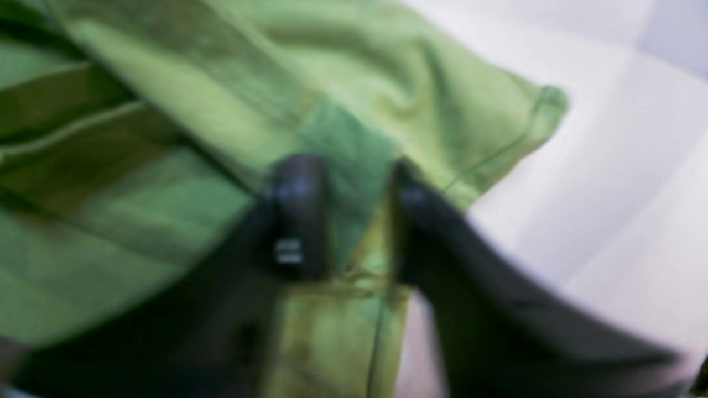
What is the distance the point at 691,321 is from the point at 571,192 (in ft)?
0.925

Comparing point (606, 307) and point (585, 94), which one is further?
point (606, 307)

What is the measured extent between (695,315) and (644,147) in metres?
0.249

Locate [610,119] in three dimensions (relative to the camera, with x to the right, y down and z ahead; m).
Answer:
(0.169, -0.053, 0.199)

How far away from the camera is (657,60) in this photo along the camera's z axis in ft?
0.656

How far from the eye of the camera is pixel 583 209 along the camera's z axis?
0.700 feet

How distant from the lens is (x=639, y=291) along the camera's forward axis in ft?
0.876

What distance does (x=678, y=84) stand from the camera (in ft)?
0.699

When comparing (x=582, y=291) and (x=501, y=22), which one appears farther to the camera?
(x=582, y=291)

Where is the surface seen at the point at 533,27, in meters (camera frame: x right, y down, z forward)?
(0.097, -0.093, 0.163)

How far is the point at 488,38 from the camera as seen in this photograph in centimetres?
15.7

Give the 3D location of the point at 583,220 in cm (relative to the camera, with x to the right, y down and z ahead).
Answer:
(16.4, 1.5, 21.6)

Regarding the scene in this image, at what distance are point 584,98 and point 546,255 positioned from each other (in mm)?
106

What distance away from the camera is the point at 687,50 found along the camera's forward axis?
207 millimetres

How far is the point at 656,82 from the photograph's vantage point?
0.673 ft

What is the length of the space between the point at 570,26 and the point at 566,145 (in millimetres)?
69

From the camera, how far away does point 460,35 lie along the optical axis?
0.485ft

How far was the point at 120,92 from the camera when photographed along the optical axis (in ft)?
0.358

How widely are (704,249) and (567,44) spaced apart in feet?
0.919
